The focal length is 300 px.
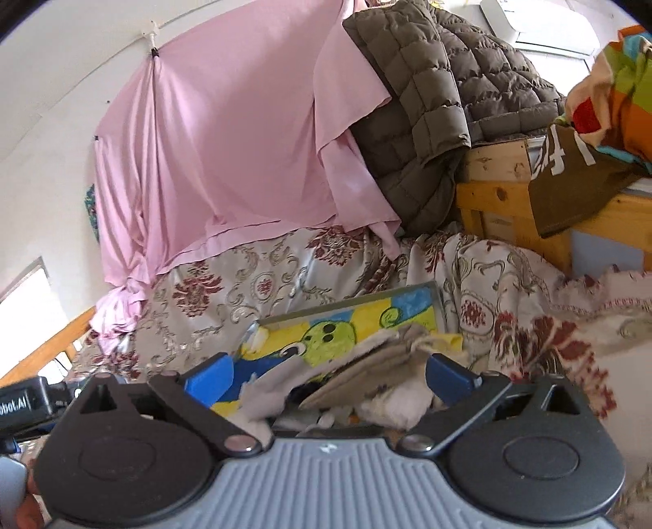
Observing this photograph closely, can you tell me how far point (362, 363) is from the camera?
28.6 cm

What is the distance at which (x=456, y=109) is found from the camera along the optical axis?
47.1 cm

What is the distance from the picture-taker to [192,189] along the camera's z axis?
965mm

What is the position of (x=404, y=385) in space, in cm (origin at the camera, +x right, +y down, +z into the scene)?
(7.4, 10.1, 28.1)

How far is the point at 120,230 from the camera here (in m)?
1.011

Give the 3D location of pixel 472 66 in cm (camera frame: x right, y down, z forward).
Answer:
(35.2, -53.7, 54.3)

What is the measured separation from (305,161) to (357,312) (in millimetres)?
663

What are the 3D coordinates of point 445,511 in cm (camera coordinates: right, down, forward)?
(1.9, 3.8, 3.7)

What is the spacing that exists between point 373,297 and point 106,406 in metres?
0.473

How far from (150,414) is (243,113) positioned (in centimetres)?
111.2

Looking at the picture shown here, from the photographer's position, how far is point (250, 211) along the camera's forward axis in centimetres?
98.2

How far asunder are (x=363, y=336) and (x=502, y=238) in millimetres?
334

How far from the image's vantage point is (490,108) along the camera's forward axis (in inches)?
21.08

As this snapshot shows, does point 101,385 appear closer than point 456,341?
Yes

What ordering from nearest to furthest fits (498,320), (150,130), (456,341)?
(498,320), (456,341), (150,130)

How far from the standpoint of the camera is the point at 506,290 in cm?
31.0

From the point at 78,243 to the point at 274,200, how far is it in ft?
3.433

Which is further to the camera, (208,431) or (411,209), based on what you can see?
(411,209)

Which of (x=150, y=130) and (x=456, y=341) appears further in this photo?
(x=150, y=130)

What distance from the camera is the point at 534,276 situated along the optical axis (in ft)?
1.122

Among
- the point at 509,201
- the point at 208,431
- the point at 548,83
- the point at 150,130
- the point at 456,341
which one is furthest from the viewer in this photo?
the point at 150,130

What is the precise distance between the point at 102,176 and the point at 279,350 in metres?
1.131

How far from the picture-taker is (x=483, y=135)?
529mm
